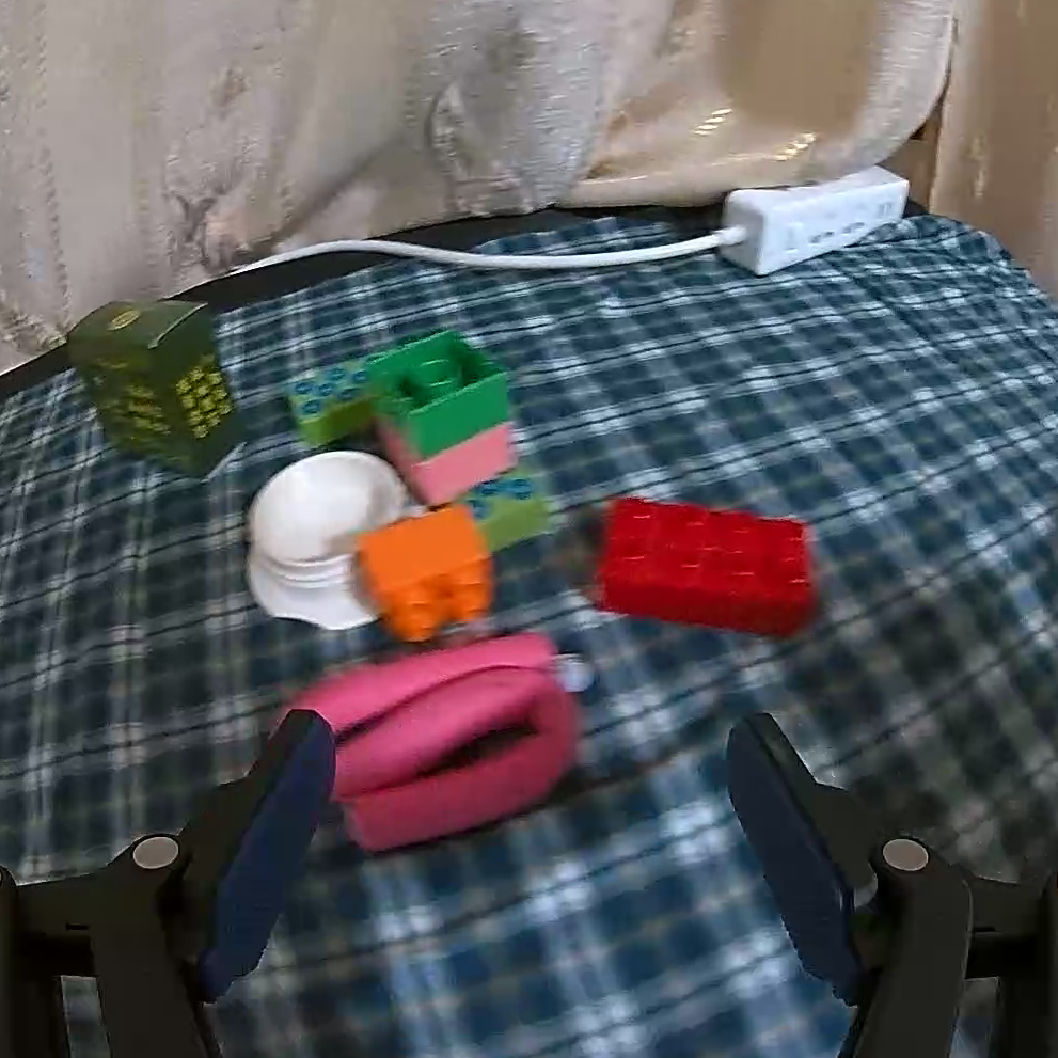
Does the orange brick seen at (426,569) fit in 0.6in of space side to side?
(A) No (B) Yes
A
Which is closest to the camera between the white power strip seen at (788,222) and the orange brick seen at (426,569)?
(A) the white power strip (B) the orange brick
B
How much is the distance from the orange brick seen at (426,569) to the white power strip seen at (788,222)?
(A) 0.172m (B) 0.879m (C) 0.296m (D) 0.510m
C
